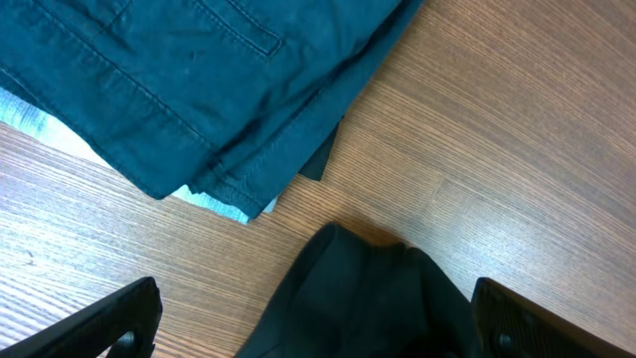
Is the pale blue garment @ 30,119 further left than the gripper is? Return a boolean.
true
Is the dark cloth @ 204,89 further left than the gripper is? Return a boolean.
true
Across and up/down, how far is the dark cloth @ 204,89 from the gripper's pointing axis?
0.057 meters left, then 0.042 meters up
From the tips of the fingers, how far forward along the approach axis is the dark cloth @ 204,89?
0.094 meters
